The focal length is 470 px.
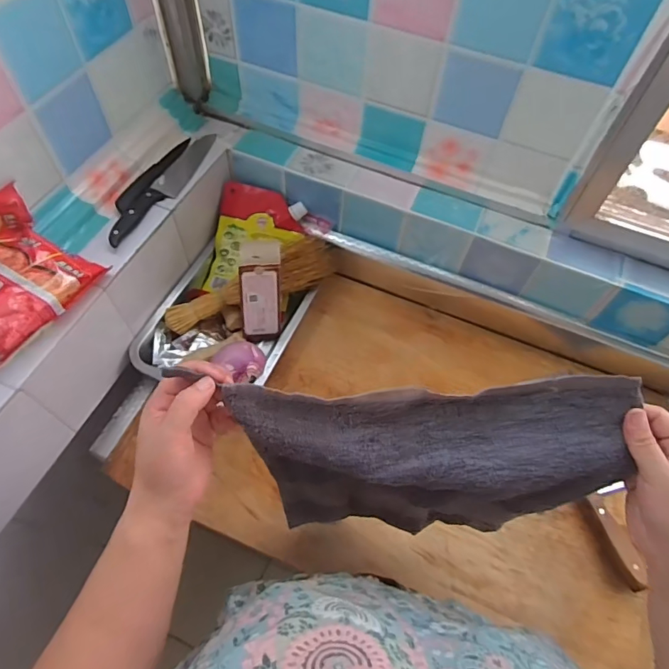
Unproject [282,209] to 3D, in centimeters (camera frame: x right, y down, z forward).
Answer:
(-8.4, -19.9, 75.7)

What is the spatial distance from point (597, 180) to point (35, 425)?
0.738 meters

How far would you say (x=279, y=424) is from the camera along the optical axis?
1.295 feet

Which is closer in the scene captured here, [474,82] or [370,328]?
[474,82]

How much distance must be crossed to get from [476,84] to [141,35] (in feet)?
1.497

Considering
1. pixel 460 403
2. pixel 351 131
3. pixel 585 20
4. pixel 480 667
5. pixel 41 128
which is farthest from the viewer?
pixel 351 131

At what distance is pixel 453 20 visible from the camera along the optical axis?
546 millimetres

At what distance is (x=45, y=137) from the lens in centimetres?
56.5

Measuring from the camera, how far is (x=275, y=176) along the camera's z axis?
0.735 m

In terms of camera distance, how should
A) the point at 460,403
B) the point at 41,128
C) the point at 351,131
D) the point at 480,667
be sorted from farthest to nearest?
the point at 351,131, the point at 41,128, the point at 460,403, the point at 480,667

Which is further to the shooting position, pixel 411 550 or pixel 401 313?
pixel 401 313

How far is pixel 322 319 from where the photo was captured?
77.6 cm

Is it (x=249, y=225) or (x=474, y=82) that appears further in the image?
(x=249, y=225)

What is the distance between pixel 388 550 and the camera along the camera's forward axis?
0.606 meters

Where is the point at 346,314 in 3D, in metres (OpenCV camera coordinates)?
(0.019, -0.032, 0.783)

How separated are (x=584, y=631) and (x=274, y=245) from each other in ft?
2.064

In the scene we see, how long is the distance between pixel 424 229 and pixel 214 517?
0.496m

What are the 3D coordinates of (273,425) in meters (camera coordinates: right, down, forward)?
(-0.050, 0.075, 0.393)

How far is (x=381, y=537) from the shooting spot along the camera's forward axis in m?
0.611

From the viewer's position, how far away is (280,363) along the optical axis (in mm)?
719

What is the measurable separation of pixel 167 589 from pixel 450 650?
22.1 centimetres

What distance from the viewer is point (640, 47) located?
0.491m

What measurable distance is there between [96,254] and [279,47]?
40.0cm
